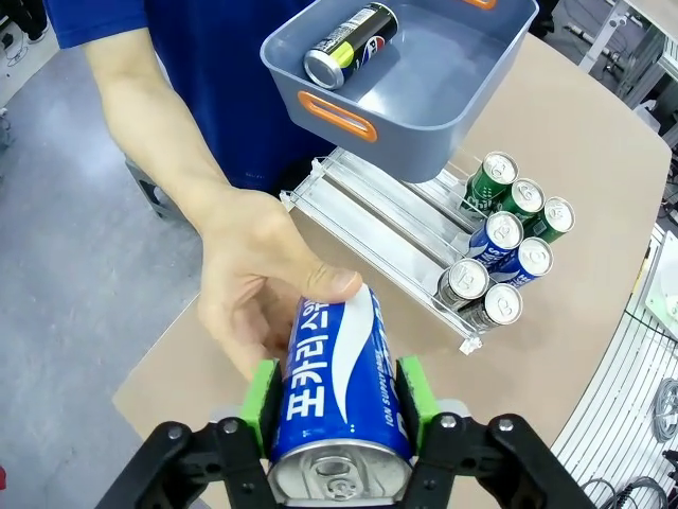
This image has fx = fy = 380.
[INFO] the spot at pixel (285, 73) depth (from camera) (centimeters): 30.1
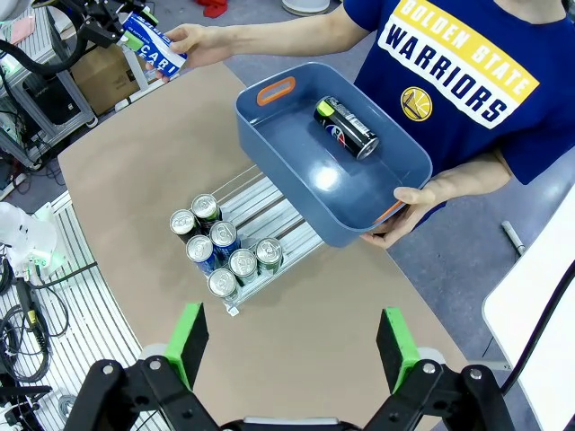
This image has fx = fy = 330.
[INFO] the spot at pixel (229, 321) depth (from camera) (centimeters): 68.2
